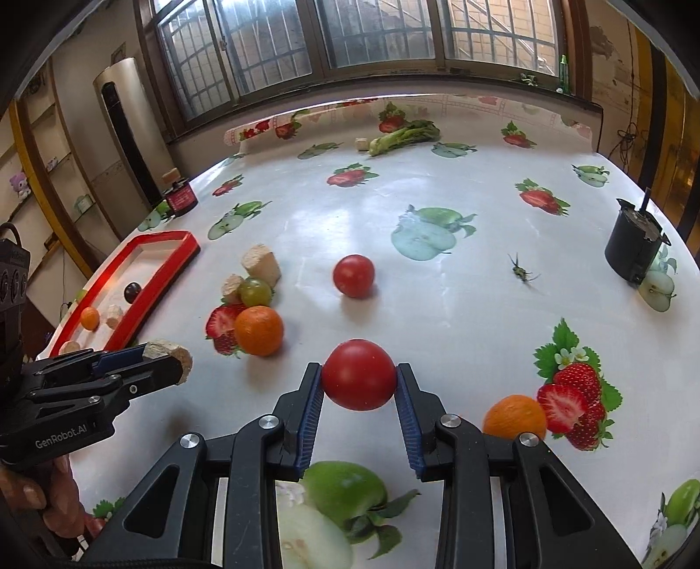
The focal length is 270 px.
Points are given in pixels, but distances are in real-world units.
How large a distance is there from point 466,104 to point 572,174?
25.9 cm

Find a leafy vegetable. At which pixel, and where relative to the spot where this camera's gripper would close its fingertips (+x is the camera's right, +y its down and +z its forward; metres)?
(405,136), offset (0.084, -0.330, 0.279)

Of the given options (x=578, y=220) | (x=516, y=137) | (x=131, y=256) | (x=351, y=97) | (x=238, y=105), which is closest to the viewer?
(x=578, y=220)

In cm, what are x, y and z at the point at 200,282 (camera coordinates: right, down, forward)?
(-17.2, -2.1, 25.9)

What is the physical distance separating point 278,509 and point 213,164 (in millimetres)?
2099

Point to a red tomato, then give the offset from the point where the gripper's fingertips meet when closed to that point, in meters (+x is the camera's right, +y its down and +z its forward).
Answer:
[359,374], offset (0.000, -0.008, -0.026)

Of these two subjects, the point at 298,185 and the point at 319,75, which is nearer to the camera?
the point at 298,185

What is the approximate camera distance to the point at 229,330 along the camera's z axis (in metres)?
0.206

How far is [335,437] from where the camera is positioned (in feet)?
0.460

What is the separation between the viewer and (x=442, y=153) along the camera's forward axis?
0.377 metres

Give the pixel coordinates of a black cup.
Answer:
(635, 245)

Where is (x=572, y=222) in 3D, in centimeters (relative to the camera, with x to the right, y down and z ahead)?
(24.8, -9.1, 22.6)

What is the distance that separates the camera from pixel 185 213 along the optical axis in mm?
420

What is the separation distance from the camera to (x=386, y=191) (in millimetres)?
309

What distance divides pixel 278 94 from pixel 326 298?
5.031ft

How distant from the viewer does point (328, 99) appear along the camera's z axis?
107.6cm

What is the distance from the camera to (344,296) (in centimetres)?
20.8

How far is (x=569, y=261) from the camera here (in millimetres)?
191

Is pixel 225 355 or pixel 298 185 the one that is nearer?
pixel 225 355

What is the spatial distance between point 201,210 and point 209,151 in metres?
1.623
